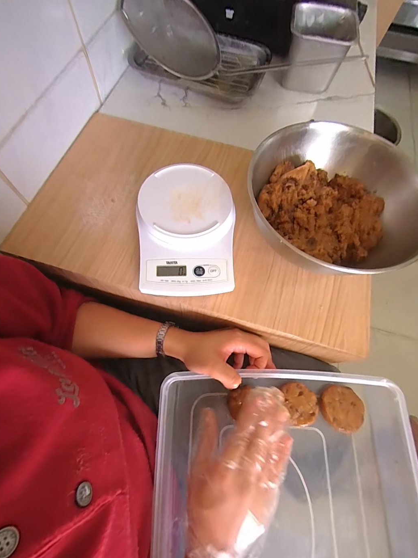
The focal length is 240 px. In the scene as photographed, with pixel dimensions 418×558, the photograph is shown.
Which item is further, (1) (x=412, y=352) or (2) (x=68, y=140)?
(1) (x=412, y=352)

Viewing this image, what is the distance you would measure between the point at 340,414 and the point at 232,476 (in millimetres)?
166

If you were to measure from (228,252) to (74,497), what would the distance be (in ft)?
0.881

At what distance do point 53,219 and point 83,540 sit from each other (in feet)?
1.150

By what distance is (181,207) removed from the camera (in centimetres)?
32.2

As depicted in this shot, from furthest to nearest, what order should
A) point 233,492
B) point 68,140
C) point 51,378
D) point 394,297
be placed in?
point 394,297, point 68,140, point 233,492, point 51,378

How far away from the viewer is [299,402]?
328mm

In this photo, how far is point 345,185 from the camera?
0.362m

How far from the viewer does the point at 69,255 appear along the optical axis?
1.080 feet

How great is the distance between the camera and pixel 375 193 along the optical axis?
355 millimetres

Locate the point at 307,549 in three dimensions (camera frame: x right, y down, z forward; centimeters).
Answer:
(11.7, 32.5, 29.5)

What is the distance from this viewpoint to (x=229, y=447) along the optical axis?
0.259 metres

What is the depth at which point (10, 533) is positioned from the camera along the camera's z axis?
5.07 inches

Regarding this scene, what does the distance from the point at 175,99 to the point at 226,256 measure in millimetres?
354

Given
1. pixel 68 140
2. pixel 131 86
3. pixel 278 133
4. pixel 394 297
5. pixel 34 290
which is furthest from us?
pixel 394 297

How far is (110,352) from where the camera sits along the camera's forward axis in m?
0.339

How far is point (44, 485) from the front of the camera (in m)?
0.151

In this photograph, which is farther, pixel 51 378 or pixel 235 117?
pixel 235 117

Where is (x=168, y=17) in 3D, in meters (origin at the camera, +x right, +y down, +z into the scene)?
(-0.076, -0.487, 0.457)

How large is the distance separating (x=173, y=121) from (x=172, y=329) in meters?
0.405

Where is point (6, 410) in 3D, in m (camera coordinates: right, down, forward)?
(-0.132, 0.085, 0.154)

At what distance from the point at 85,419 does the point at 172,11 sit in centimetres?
65.7

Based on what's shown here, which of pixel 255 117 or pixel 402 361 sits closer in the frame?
pixel 255 117
